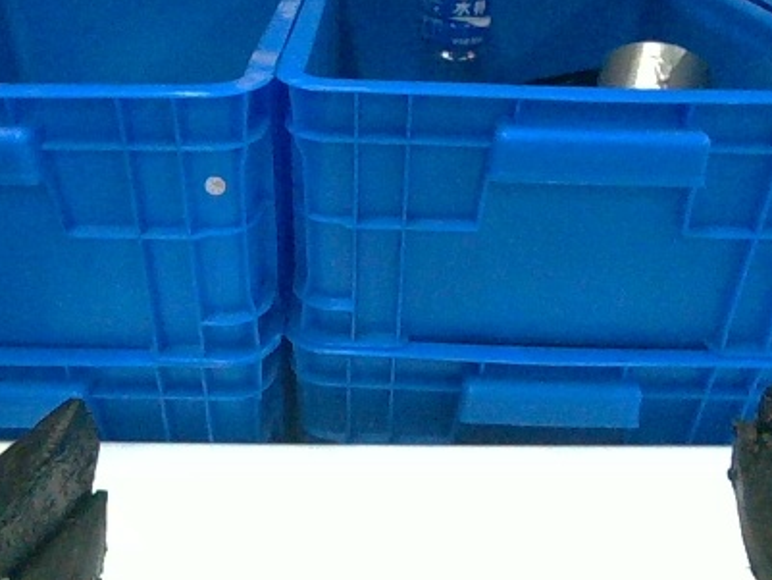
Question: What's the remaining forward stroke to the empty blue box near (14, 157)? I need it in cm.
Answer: 26.2 centimetres ahead.

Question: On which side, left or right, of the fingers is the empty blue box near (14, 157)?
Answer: The answer is left.

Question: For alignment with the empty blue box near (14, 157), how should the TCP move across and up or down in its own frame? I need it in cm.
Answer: You'd move 16.6 centimetres to the left and 7.5 centimetres down.

